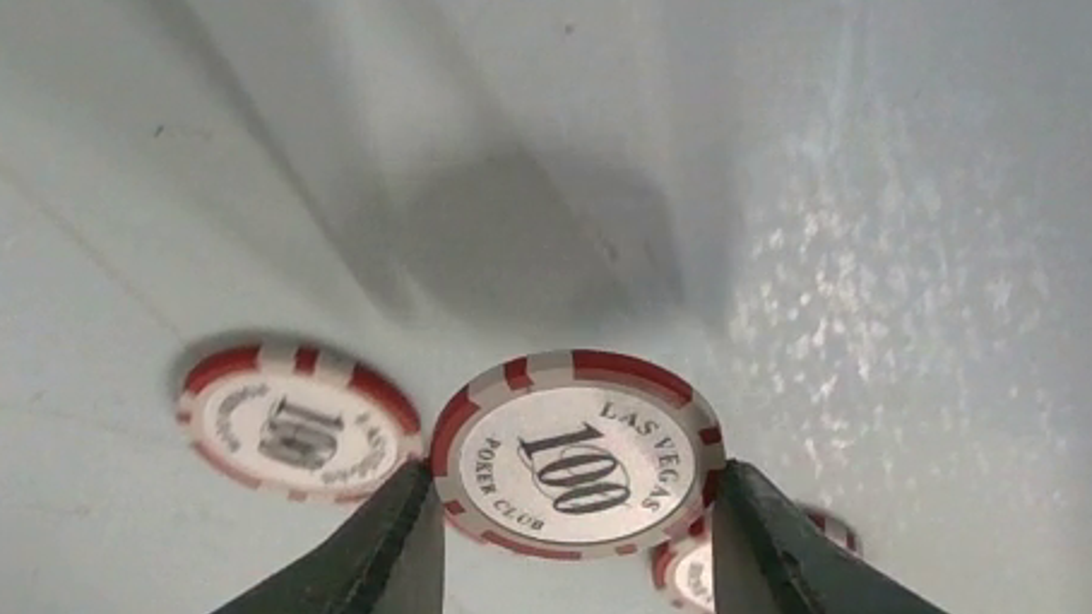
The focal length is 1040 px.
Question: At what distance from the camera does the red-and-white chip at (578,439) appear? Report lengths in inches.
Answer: 5.2

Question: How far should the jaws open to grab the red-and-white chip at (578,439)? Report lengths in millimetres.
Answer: 37

